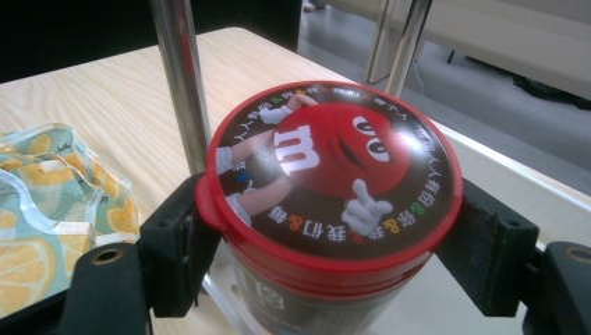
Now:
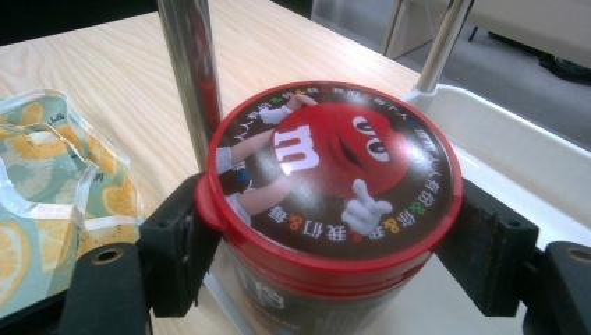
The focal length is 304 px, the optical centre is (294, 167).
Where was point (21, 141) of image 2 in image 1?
[32, 169]
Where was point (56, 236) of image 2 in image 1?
[76, 248]
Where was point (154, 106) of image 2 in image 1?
[150, 135]
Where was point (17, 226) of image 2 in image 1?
[43, 241]
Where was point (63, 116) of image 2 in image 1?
[69, 146]
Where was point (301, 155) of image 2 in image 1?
moved
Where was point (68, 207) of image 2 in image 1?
[86, 224]
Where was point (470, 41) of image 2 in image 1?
[448, 62]
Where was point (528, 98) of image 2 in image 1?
[505, 115]
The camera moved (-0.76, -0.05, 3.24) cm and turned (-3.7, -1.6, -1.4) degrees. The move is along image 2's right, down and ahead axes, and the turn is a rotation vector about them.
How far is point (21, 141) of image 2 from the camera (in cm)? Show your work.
Match in image 1: (32, 169)
Lens distortion: small
Corrected for the turn = (32, 169) rotated by (3.7, 1.6, 1.4) degrees = (46, 143)
Parallax in x = 46 - 21 = 25 px
Pixels from centre = 46 - 294 = -248 px
Depth = (focal length · move right - pixels from centre · move ahead) / parallax = (304 · (-0.76) - (-248) · 3.24) / 25 = (-231.04 - (-803.52)) / 25 = 572.48 / 25 = 22.9 cm
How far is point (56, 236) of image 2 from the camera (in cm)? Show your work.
Match in image 1: (76, 248)
Lens distortion: small
Corrected for the turn = (76, 248) rotated by (3.7, 1.6, 1.4) degrees = (90, 221)
Parallax in x = 90 - 56 = 34 px
Pixels from centre = 90 - 294 = -204 px
Depth = (focal length · move right - pixels from centre · move ahead) / parallax = (304 · (-0.76) - (-204) · 3.24) / 34 = (-231.04 - (-660.96)) / 34 = 429.92 / 34 = 12.6 cm
